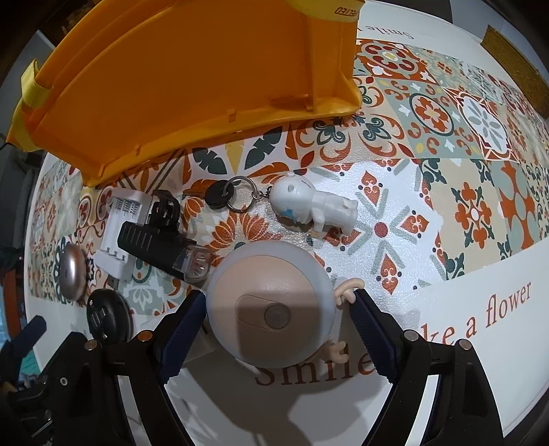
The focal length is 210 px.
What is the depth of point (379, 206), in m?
0.128
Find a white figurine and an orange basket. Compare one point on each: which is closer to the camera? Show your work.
White figurine: pixel (294, 199), depth ≈ 11.1 cm
Orange basket: pixel (145, 79), depth ≈ 8.4 cm
Compare the depths: 8.4 < 11.1
Closer to the camera: orange basket
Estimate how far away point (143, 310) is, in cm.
14.1
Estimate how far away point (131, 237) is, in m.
0.121
